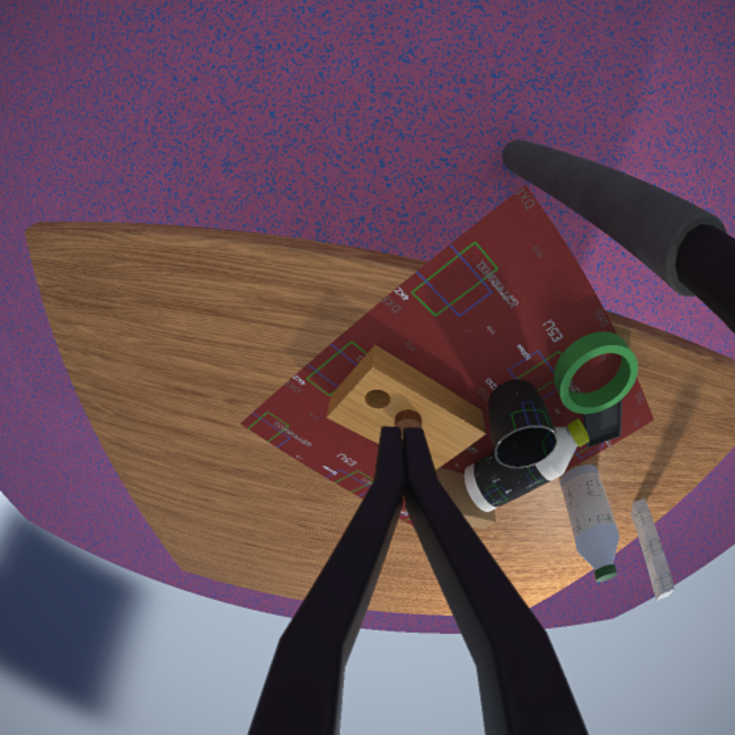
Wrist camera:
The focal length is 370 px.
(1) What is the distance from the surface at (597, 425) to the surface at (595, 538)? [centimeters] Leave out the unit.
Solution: 14.8
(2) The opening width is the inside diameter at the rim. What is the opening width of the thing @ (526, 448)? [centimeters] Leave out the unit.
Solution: 6.3
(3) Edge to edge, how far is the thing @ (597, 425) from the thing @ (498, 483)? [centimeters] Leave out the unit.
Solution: 1.1
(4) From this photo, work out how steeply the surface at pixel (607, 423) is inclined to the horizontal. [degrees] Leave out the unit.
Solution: 0
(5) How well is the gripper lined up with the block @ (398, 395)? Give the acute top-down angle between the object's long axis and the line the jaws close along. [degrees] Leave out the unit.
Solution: 33
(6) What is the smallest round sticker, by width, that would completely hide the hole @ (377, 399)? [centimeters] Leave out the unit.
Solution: 2.6
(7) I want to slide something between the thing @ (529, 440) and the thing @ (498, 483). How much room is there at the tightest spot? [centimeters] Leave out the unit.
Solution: 1.0
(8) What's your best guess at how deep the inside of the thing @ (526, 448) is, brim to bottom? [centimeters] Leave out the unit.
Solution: 6.9
